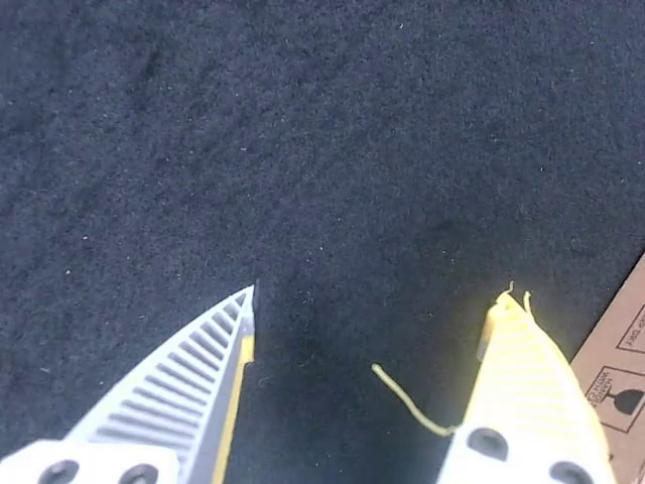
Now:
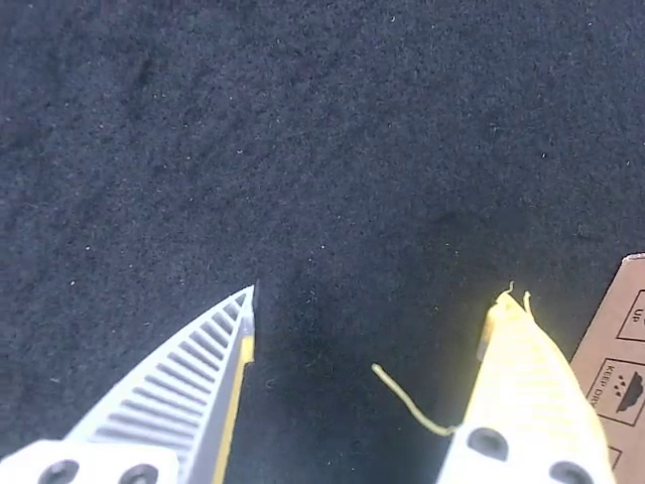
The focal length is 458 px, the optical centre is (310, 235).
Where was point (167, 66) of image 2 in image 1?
[175, 58]
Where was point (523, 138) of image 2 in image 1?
[522, 151]
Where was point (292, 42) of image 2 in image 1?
[301, 43]
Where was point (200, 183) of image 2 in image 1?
[202, 177]
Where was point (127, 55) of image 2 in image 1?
[134, 46]
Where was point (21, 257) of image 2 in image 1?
[17, 243]
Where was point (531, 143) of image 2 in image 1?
[530, 156]
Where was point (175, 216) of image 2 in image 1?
[176, 210]
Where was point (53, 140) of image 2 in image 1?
[55, 127]
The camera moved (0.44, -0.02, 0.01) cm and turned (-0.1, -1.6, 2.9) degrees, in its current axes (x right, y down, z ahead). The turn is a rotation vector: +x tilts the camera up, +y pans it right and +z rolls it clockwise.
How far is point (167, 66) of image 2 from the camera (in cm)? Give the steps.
Same point in image 1: (175, 58)
Lens distortion: small
Without the rotation = (175, 58) rotated by (0.1, 1.6, -2.9) degrees = (180, 65)
Shift in x = 180 - 167 = 13 px
Pixels from centre = 180 - 310 = -130 px
Depth = (focal length * move right - pixels from centre * move ahead) / shift = (458 * 0.44 - (-130) * 0.01) / 13 = (201.52 - (-1.3)) / 13 = 202.82 / 13 = 15.6 cm
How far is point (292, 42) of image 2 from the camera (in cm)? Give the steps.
Same point in image 1: (301, 43)
Lens distortion: small
Without the rotation = (301, 43) rotated by (0.1, 1.6, -2.9) degrees = (304, 43)
Shift in x = 304 - 292 = 12 px
Pixels from centre = 304 - 310 = -6 px
Depth = (focal length * move right - pixels from centre * move ahead) / shift = (458 * 0.44 - (-6) * 0.01) / 12 = (201.52 - (-0.06)) / 12 = 201.58 / 12 = 16.8 cm
